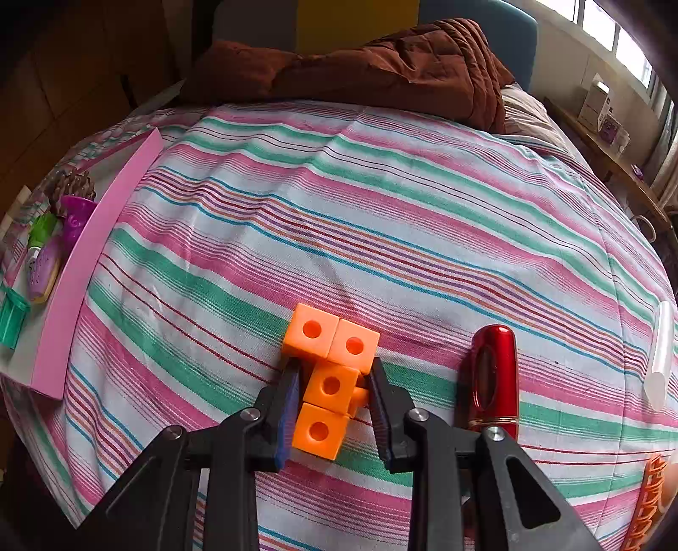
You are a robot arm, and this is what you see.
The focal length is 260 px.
### Given 10 centimetres, is the striped bed at (x=381, y=221) nearer the camera than that?
no

### Next, the distance between point (x=293, y=348) and the striped bed at (x=381, y=221).
distance from point (x=293, y=348) to the striped bed at (x=381, y=221) is roughly 10.7 centimetres

### Compared with point (x=273, y=99), is point (x=531, y=319) closer to the camera?
yes

### Would point (x=436, y=294) be farther from the viewpoint than point (x=188, y=422)?
yes

### Compare the depth of point (x=251, y=438) and point (x=409, y=379). Which is farther?
Of point (x=251, y=438) and point (x=409, y=379), the one farther from the camera is point (x=409, y=379).

### What's the distance from my viewpoint to point (x=293, y=348)?
Measured from the camera, point (x=293, y=348) is 10.4 centimetres away.

### How distant is point (x=188, y=422) from point (x=531, y=319)?
A string stretched from point (x=531, y=319) to point (x=188, y=422) would measure 20.8 centimetres.

### How far does point (x=409, y=379) sit from point (x=436, y=294)?
Between point (x=436, y=294) and point (x=409, y=379), the distance is 5.2 centimetres.

